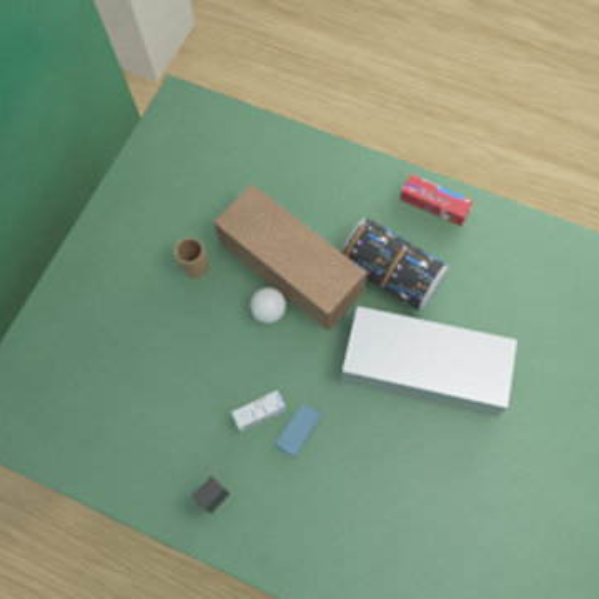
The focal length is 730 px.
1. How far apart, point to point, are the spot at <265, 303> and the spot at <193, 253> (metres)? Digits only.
0.130
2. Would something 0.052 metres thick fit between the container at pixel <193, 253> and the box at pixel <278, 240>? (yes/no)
no
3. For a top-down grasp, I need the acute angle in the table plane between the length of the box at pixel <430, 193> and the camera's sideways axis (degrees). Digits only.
28
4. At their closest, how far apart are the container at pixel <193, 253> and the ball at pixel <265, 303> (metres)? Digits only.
0.075
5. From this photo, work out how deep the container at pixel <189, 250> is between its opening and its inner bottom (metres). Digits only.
0.045
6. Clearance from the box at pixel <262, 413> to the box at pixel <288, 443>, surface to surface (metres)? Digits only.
0.013
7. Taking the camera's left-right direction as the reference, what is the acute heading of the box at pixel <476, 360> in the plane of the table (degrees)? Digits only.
14
